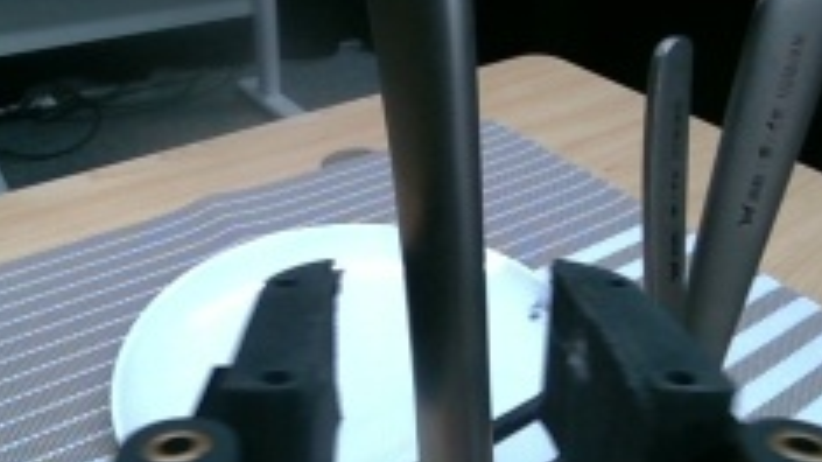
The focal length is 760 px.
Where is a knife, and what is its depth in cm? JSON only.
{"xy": [795, 19], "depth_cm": 11.2}
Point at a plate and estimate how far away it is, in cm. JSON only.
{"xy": [183, 334], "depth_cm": 33.4}
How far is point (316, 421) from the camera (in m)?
0.078
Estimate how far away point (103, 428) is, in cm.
30.4
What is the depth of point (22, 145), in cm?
179.9
